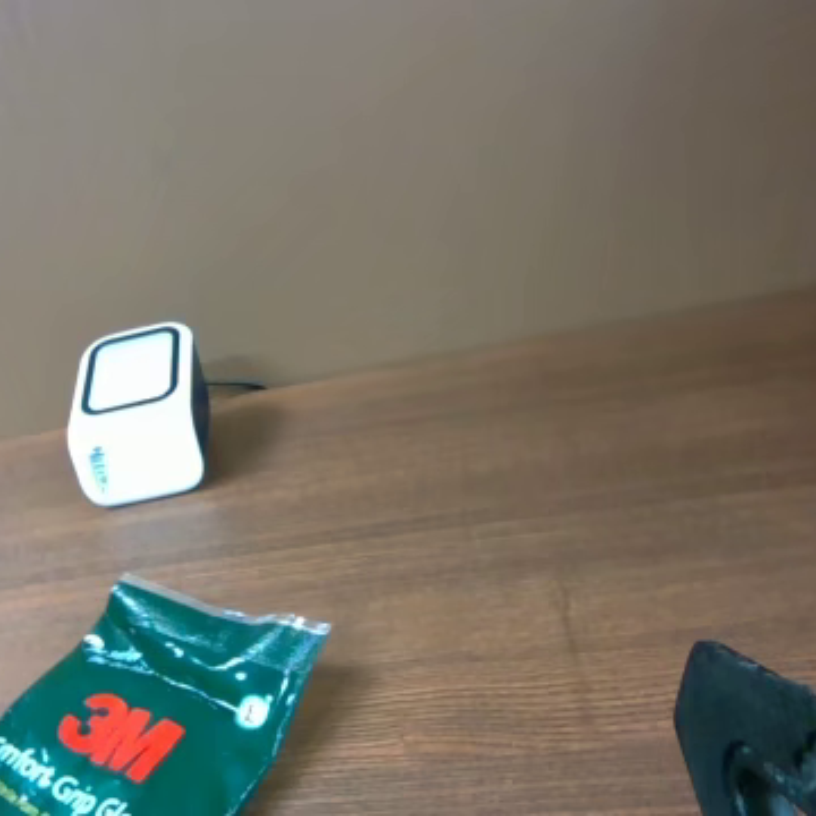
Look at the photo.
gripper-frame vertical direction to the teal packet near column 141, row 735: down
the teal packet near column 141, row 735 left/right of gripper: left
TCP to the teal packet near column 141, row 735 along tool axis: 15.0 centimetres
